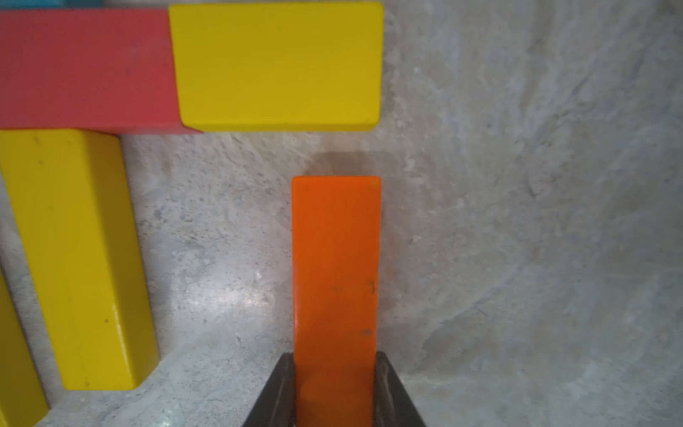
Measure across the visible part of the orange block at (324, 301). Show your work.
Physical span: about 2.8 cm
Edge pixels: (293, 301), (377, 301)
Apparent span = 377 - 293 = 84 px
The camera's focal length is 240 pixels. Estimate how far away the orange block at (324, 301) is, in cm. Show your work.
Depth = focal length * physical span / apparent span = 240 * 2.8 / 84 = 8.0 cm
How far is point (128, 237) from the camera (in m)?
0.09
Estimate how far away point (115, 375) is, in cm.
9.3
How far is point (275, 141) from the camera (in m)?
0.09
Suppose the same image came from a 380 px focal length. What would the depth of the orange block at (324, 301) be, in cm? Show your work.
Depth = focal length * physical span / apparent span = 380 * 2.8 / 84 = 12.7 cm
